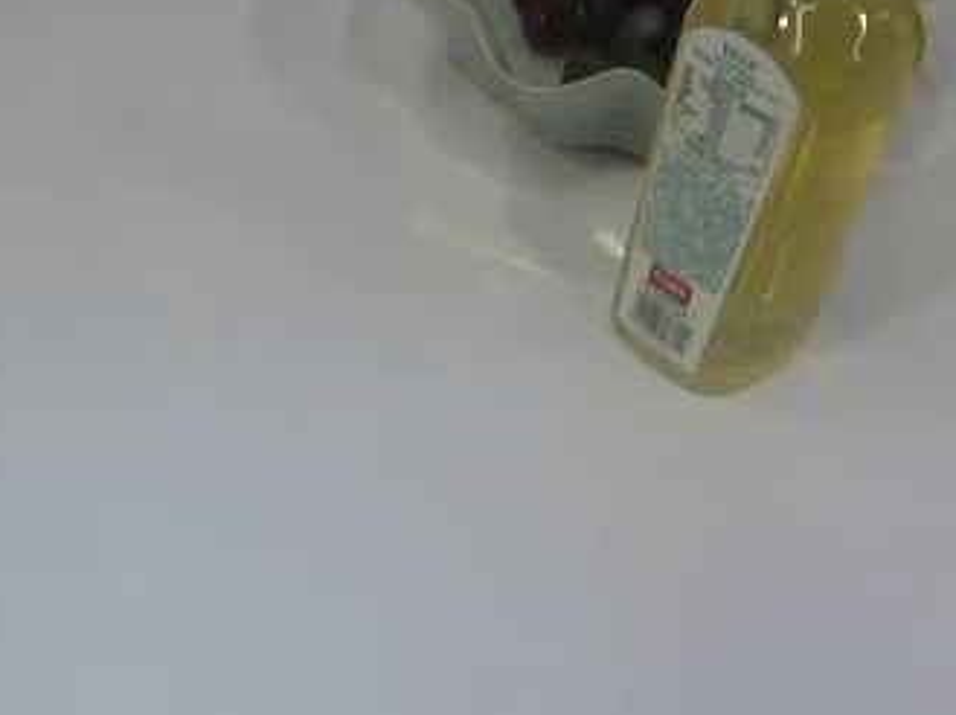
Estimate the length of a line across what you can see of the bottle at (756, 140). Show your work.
Physical size ≈ 6.3 cm
Edge pixels: (664, 110), (870, 178)
Apparent size = √((870 − 664)² + (178 − 110)²) = 217 px
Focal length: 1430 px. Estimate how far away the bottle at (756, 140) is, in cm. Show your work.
Distance = focal length × physical size ÷ apparent size = 1430 × 6.3 ÷ 217 = 41.5 cm
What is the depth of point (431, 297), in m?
0.496
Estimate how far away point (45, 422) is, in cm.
45.0
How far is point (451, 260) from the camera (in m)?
0.508
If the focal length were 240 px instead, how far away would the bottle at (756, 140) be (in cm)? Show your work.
Distance = focal length × physical size ÷ apparent size = 240 × 6.3 ÷ 217 = 7.0 cm
